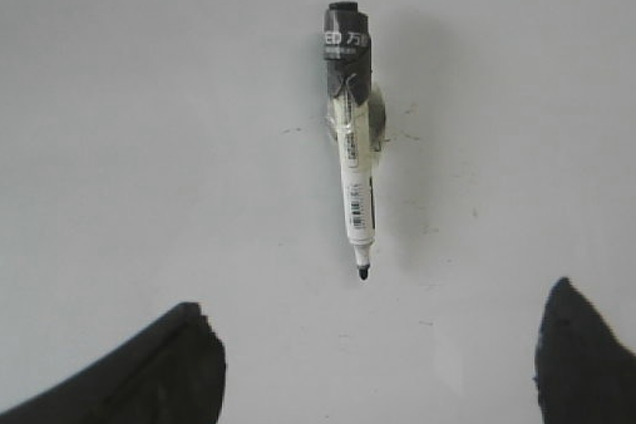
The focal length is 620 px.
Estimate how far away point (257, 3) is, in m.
0.284
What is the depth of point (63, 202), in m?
0.313
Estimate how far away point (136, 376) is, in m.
0.084
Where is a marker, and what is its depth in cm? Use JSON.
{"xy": [346, 40], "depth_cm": 26.2}
